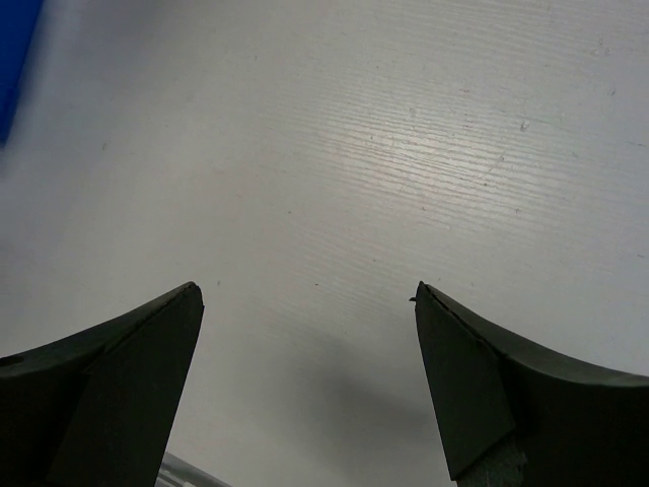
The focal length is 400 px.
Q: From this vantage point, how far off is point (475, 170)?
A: Roughly 9.2 inches.
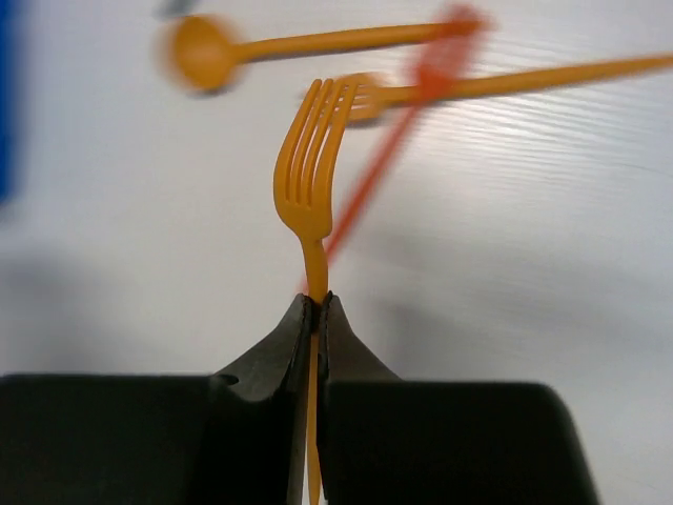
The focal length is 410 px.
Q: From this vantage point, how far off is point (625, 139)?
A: Roughly 7.3 inches.
